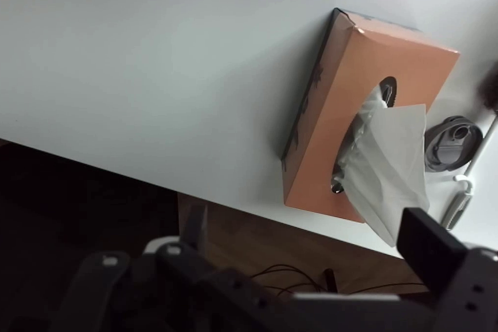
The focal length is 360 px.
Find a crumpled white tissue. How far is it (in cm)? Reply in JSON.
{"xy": [394, 156], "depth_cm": 36.6}
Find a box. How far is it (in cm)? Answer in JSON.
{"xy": [417, 63], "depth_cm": 37.4}
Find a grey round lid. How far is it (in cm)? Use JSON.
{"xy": [452, 144], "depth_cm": 53.4}
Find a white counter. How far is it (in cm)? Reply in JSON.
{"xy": [118, 93], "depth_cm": 54.1}
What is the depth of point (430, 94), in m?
0.391
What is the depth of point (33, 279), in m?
0.633
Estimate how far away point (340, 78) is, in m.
0.386
